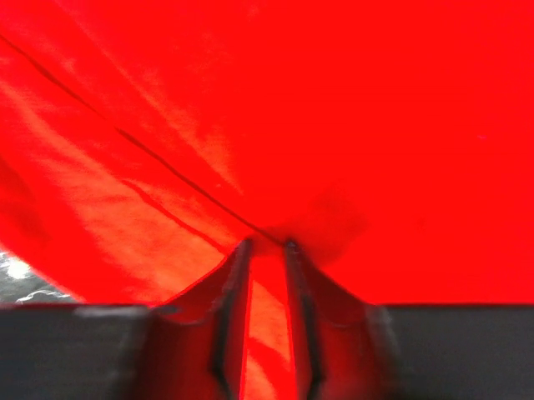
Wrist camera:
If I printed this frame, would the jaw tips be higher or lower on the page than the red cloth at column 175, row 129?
lower
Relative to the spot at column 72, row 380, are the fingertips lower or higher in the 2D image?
higher
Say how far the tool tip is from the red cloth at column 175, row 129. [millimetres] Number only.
64
